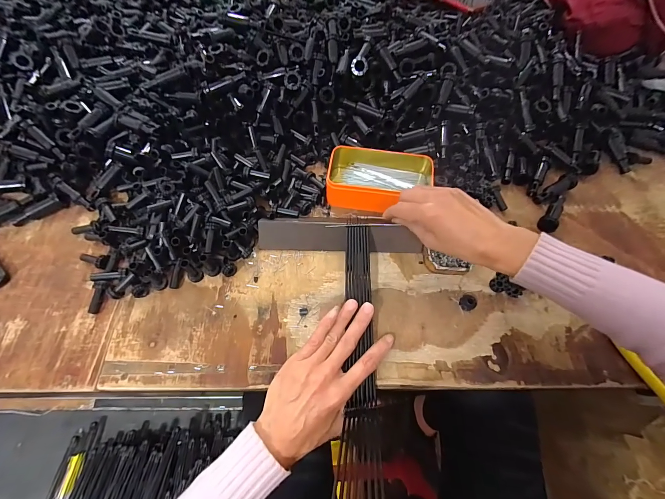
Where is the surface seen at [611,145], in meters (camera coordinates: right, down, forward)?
(0.432, -0.160, 0.480)

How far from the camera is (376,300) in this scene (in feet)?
1.287

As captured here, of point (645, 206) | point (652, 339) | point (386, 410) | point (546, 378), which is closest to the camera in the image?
point (652, 339)

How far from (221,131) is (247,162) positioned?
0.076m

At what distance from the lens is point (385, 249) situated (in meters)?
0.415

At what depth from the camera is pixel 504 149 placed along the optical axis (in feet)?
1.576

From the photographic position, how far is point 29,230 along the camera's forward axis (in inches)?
16.47

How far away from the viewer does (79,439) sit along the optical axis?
0.909 meters

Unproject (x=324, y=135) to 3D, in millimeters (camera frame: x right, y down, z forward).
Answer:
(-12, -178, 485)

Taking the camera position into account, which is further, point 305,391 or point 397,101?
point 397,101

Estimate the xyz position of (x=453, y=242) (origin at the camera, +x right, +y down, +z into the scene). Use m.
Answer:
(0.130, -0.007, 0.332)

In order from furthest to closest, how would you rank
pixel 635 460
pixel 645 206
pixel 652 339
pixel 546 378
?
pixel 645 206, pixel 635 460, pixel 546 378, pixel 652 339

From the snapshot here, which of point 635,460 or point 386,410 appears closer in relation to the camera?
point 635,460

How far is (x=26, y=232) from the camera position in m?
0.417

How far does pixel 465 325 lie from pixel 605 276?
146 mm

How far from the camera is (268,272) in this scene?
40.2 centimetres

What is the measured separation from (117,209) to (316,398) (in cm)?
35.1

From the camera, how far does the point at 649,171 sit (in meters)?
0.479

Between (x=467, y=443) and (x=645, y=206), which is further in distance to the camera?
(x=645, y=206)

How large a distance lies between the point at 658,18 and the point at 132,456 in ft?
4.676

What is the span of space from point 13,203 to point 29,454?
0.931 meters

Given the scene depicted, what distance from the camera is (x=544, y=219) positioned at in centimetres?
42.6

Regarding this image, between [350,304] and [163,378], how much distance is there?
0.732 feet
